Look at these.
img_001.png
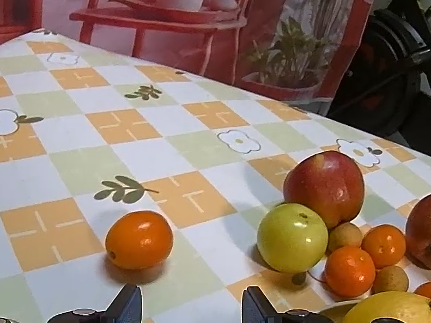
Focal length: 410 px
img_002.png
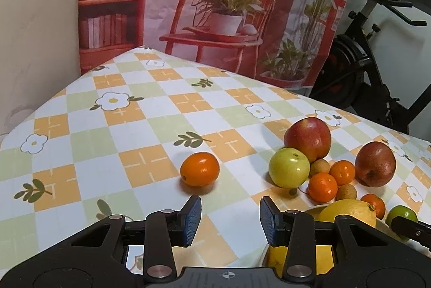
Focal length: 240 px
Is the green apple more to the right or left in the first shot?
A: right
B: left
A: right
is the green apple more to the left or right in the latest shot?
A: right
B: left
A: right
